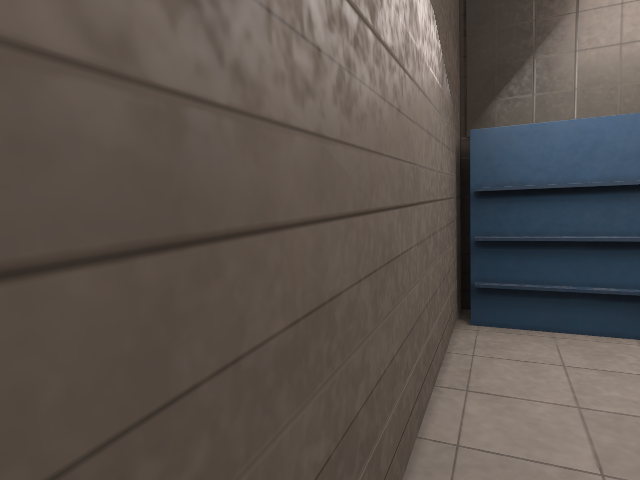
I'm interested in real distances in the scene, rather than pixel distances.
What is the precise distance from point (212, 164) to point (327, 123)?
0.349 m

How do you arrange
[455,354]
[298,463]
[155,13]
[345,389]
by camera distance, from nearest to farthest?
[155,13], [298,463], [345,389], [455,354]

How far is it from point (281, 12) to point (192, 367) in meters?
0.501

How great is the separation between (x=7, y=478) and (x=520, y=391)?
2.053 meters

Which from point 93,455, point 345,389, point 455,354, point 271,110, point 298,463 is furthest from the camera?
point 455,354

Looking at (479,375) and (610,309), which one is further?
(610,309)

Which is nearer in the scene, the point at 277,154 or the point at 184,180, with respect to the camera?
the point at 184,180

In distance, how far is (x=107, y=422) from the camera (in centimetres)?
33.0

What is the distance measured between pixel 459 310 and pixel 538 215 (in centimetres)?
95.1

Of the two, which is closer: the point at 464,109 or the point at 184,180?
the point at 184,180

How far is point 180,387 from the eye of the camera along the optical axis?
40.5 cm

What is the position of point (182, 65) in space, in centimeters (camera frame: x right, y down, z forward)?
(-13.9, -17.6, 40.5)

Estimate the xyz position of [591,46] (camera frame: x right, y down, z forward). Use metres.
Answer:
(1.811, -1.290, 2.672)

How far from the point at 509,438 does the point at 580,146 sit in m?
1.831

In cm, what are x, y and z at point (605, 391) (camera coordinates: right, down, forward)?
(131.3, 69.7, 184.3)

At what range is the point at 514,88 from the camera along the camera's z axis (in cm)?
288.4

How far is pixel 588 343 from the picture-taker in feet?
7.918

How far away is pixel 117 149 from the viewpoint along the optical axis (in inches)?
13.26

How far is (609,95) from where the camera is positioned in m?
2.663

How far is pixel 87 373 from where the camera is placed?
313 mm

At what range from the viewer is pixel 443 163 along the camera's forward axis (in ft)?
7.298

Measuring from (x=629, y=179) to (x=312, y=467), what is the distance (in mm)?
2596

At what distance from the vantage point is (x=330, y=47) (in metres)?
0.753
